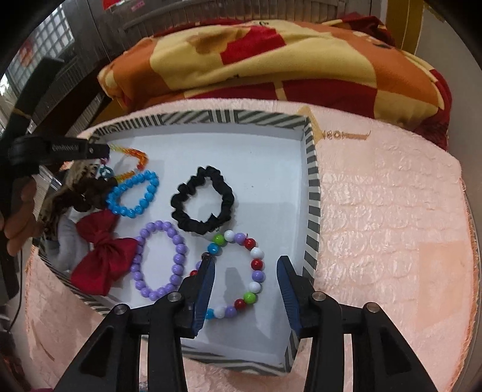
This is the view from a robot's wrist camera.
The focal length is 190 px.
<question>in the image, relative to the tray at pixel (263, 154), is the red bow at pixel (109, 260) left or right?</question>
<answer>left</answer>
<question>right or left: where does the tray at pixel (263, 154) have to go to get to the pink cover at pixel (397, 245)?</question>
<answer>right</answer>
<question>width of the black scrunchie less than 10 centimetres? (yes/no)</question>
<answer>yes</answer>
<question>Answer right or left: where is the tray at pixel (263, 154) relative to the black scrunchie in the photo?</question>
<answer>right</answer>
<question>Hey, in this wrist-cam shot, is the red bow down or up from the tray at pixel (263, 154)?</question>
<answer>down</answer>
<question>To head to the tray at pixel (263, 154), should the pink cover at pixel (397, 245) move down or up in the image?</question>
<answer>up</answer>
